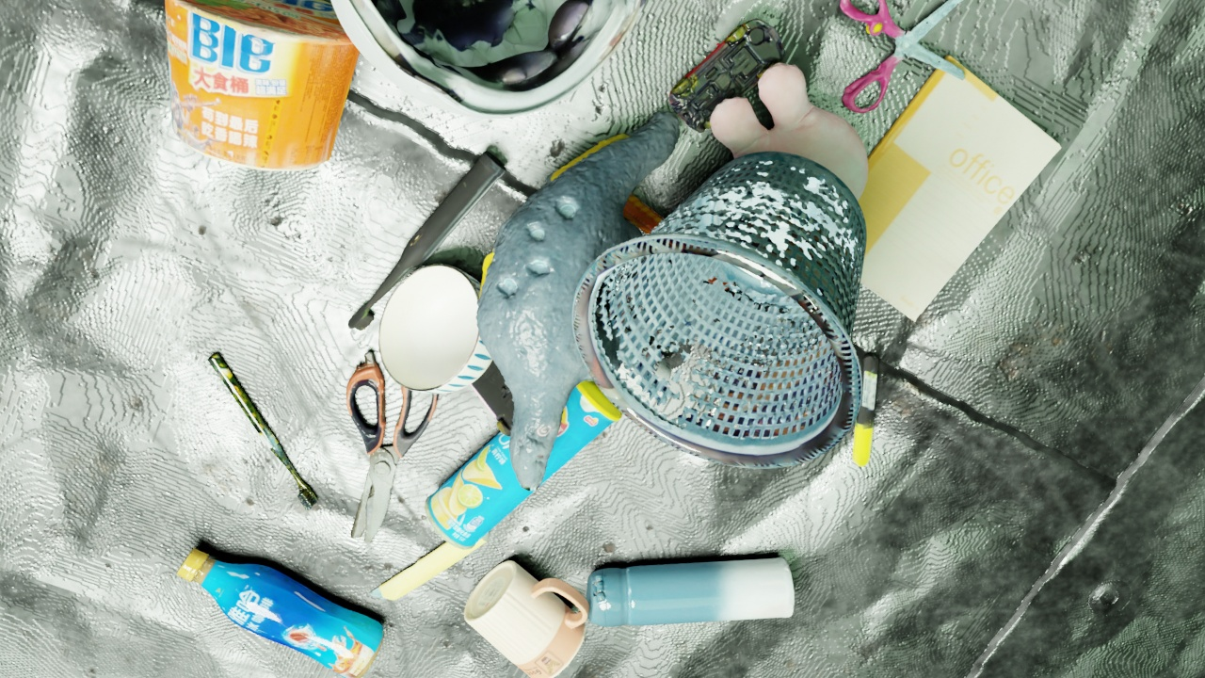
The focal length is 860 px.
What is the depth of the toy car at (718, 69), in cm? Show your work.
Edges: (679, 117), (775, 29)
Actual span across the view ≈ 11.3 cm
Span in pixels = √((775 − 679)² + (117 − 29)²) = 130 px
Depth = focal length × actual span / span in pixels = 860 × 11.3 / 130 = 74.8 cm
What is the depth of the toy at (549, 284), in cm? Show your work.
Edges: (661, 112), (523, 487)
Actual span across the view ≈ 34.1 cm
Span in pixels = √((661 − 523)² + (487 − 112)²) = 400 px
Depth = focal length × actual span / span in pixels = 860 × 34.1 / 400 = 73.3 cm
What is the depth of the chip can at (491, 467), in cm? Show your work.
Edges: (438, 530), (599, 390)
Actual span across the view ≈ 21.1 cm
Span in pixels = √((599 − 438)² + (530 − 390)²) = 213 px
Depth = focal length × actual span / span in pixels = 860 × 21.1 / 213 = 85.2 cm
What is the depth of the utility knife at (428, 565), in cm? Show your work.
Edges: (387, 599), (482, 538)
Actual span across the view ≈ 12.1 cm
Span in pixels = √((482 − 387)² + (599 − 538)²) = 113 px
Depth = focal length × actual span / span in pixels = 860 × 12.1 / 113 = 92.1 cm
